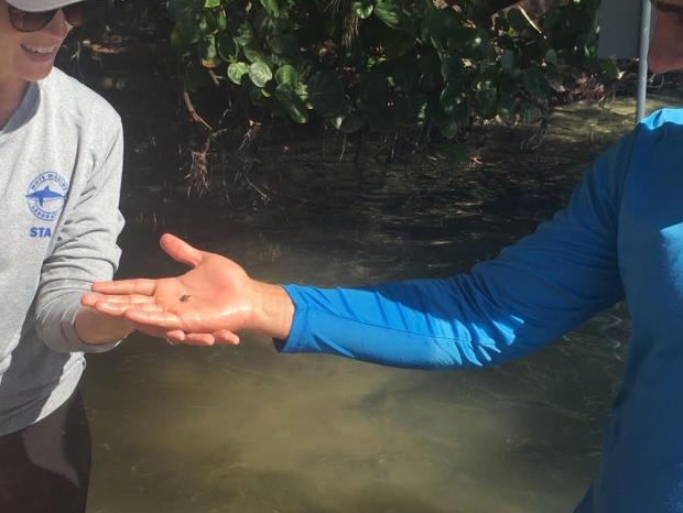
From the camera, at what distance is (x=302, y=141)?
9266 mm

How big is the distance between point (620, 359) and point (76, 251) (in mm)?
4020

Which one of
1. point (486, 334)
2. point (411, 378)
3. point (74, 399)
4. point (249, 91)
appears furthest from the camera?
point (249, 91)

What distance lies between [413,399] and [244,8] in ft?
7.54

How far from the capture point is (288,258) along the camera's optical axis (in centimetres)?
707

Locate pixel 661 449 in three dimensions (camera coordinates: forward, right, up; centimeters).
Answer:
(174, 49, -30)

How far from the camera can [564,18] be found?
6792 mm

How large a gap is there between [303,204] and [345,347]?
6.19 metres

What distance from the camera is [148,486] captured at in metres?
4.54

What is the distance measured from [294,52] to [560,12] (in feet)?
5.98

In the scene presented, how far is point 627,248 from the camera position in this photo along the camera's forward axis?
181cm

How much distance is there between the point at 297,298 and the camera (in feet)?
6.75

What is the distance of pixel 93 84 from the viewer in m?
7.58

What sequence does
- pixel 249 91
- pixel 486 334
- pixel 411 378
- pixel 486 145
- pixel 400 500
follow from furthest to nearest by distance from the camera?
pixel 486 145
pixel 249 91
pixel 411 378
pixel 400 500
pixel 486 334

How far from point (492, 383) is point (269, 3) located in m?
2.21

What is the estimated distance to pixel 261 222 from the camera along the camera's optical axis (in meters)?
7.73

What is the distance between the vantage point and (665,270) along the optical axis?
1718mm

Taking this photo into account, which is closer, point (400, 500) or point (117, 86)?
point (400, 500)

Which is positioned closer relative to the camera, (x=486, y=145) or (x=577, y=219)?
(x=577, y=219)

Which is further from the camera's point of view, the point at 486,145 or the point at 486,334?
the point at 486,145

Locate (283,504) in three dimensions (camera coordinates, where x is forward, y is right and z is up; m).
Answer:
(4.45, -0.23, -0.99)

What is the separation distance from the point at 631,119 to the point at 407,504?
745cm

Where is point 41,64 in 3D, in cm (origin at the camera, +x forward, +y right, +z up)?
(221, -60, 38)
